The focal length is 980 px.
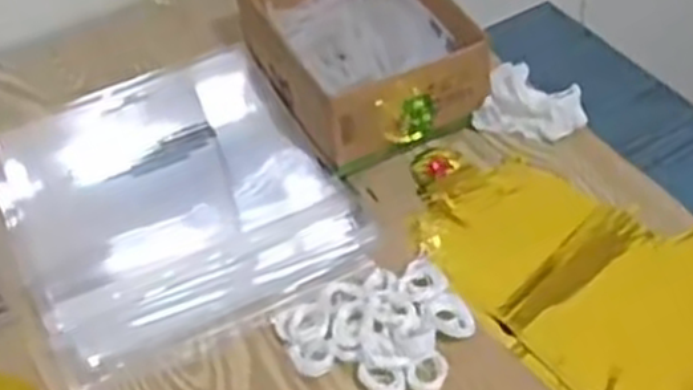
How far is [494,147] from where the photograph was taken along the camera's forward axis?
0.698m

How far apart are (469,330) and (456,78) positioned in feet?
0.634

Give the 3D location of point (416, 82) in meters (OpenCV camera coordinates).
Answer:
(0.048, -0.076, 0.671)

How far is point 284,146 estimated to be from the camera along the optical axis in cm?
73.8

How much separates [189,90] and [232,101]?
0.122 ft

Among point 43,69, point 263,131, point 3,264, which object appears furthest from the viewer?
point 43,69

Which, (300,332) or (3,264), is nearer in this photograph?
(300,332)

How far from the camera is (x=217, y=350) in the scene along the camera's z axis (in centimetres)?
59.4

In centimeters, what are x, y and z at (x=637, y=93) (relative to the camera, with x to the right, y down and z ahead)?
(22.3, -7.8, 74.3)

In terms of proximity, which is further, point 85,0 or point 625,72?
point 85,0

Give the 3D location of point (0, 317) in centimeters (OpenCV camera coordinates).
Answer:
(-21.0, 7.5, 61.8)

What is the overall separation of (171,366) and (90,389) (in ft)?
0.152

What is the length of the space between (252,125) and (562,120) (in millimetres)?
231

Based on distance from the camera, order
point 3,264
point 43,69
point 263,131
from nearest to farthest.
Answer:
point 3,264, point 263,131, point 43,69

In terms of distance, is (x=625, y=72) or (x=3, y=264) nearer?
(x=3, y=264)

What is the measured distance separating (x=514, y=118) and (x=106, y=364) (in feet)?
1.067

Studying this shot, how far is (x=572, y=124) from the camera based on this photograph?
0.692 metres

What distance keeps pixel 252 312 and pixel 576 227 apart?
0.211 metres

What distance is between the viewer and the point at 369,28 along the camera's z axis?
0.751 metres

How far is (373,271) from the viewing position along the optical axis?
0.616 m

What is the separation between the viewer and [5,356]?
60.7 cm

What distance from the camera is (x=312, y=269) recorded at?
0.630 m

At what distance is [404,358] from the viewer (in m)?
0.563
